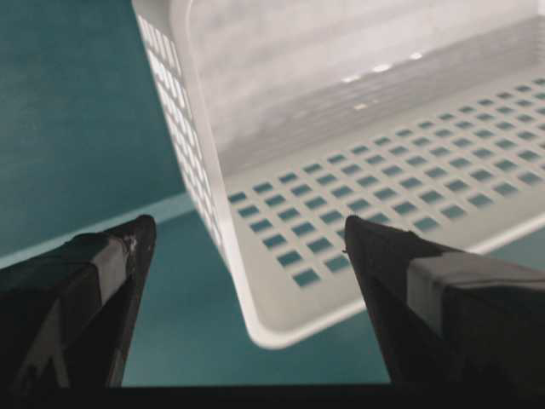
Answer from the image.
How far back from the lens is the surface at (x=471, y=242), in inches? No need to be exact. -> around 9 in
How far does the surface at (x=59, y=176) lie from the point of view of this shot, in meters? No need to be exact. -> around 0.26 m
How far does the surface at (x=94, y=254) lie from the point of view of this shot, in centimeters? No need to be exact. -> around 11 cm
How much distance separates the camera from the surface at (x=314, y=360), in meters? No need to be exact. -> around 0.38 m
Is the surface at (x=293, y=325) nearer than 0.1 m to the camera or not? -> no
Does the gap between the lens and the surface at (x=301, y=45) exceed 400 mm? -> no
